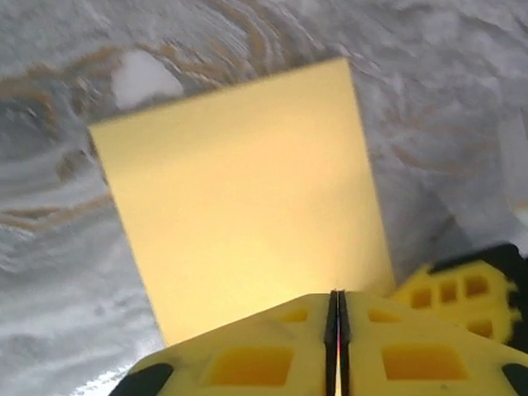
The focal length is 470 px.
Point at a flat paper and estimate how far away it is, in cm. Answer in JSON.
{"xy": [243, 190], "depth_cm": 17.1}
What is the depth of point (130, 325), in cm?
15.2
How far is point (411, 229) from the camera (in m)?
0.213
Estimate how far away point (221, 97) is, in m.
0.165
